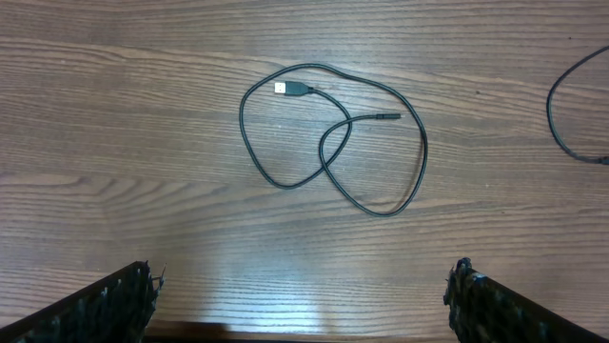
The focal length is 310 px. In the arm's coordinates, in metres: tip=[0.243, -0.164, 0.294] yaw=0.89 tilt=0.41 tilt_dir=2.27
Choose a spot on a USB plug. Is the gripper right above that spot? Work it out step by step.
USB plug: at (290, 89)
Where the gripper would land: (285, 185)
Error right in the image ≈ 0.005 m
Error up in the image ≈ 0.119 m
Image right, in the arm's axes = (cos(yaw), sin(yaw)) = (cos(0.89), sin(0.89)) = (0.629, 0.777)
Image up, in the arm's axes = (-sin(yaw), cos(yaw)) = (-0.777, 0.629)
Move = error right × image right + error up × image up = 0.005 × (0.629, 0.777) + 0.119 × (-0.777, 0.629) = (-0.089, 0.079) m
Goal = tip + move = (0.243, -0.164) + (-0.089, 0.079) = (0.154, -0.085) m
Length of the move = √((-0.089)² + 0.079²) = 0.119 m
Lined up (within 0.02 m)? 0.119 ≥ 0.02, so no
